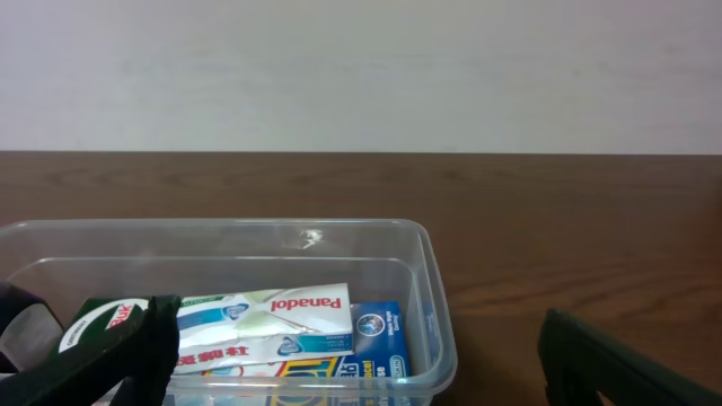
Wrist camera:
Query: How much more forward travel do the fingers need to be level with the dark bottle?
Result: about 0.109 m
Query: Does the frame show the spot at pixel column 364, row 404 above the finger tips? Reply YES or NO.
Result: NO
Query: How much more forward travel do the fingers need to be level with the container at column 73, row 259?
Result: about 0.167 m
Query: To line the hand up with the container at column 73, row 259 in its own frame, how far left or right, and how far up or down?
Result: 0.225 m to the left; 0.089 m down
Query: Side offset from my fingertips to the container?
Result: 0.225 m to the left
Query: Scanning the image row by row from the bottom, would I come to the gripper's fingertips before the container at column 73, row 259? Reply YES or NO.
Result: YES
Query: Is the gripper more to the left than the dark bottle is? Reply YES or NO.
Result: NO
